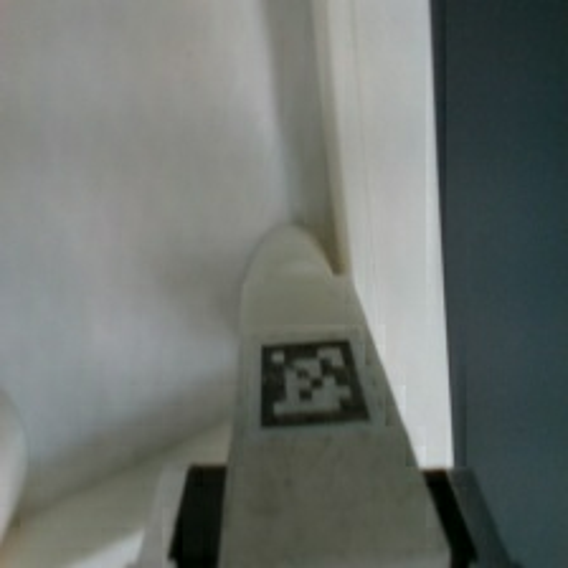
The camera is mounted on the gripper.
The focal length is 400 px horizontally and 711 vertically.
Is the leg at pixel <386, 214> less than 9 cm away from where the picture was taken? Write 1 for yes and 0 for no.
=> 0
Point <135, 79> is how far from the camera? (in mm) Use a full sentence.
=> In this image, the depth of point <135, 79> is roughly 124 mm.
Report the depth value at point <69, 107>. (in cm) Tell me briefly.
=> Point <69, 107> sits 12.3 cm from the camera.
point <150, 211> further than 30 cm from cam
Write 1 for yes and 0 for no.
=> 0
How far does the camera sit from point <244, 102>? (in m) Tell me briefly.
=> Looking through the camera, point <244, 102> is about 0.128 m away.
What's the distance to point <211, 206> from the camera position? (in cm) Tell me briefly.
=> The distance from the camera to point <211, 206> is 13.3 cm.
